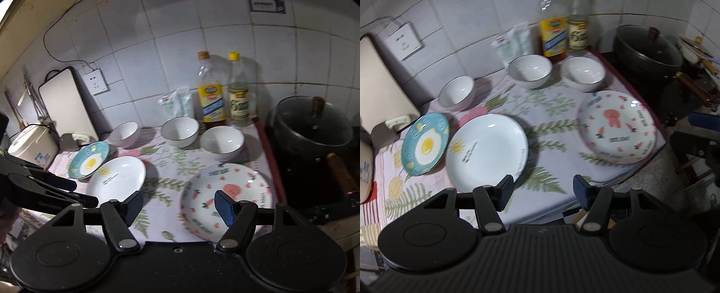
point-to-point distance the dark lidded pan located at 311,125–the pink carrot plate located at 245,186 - 24.9 centimetres
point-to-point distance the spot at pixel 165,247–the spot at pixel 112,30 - 60.1 centimetres
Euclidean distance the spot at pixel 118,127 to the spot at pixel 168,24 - 41.8 centimetres
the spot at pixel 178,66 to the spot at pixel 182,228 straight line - 46.6 centimetres
